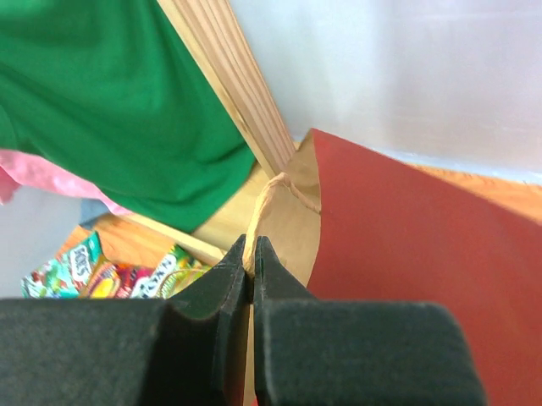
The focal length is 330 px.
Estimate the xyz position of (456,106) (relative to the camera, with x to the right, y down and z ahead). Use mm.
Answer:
(236, -118, 412)

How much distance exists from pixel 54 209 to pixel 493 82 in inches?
33.46

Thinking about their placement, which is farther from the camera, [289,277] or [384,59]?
[384,59]

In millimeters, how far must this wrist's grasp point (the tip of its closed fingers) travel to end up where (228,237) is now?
430

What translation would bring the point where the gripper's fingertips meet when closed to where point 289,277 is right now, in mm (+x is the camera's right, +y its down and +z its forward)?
(12, 2, -55)

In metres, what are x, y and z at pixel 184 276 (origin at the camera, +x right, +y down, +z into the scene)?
(-0.136, 0.121, 0.528)

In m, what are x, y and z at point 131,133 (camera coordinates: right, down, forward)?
(-0.212, -0.105, 0.508)

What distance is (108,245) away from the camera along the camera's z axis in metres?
0.67

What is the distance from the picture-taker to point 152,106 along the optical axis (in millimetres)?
473

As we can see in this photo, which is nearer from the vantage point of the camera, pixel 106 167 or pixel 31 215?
pixel 106 167

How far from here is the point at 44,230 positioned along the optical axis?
29.24 inches

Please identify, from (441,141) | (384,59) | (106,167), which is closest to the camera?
(384,59)

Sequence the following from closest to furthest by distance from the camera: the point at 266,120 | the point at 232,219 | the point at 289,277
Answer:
the point at 289,277 → the point at 266,120 → the point at 232,219

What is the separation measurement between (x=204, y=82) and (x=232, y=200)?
0.717ft

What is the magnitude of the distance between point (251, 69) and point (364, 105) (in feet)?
0.81

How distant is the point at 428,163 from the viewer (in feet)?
1.67

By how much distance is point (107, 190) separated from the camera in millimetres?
563

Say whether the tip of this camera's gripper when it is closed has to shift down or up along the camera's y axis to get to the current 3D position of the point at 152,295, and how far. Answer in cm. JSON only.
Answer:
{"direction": "down", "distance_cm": 13.3}

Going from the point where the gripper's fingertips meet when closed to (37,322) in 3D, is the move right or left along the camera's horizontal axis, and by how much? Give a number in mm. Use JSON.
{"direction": "left", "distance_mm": 16}

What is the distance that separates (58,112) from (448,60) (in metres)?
0.49

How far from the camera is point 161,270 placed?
552 mm

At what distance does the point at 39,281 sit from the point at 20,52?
46.3 cm

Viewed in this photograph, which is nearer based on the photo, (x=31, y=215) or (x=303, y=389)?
(x=303, y=389)

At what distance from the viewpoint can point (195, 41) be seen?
241 millimetres

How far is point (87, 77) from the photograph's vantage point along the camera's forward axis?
1.377ft

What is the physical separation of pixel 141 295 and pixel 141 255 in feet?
0.34

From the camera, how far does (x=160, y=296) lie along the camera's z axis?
520mm
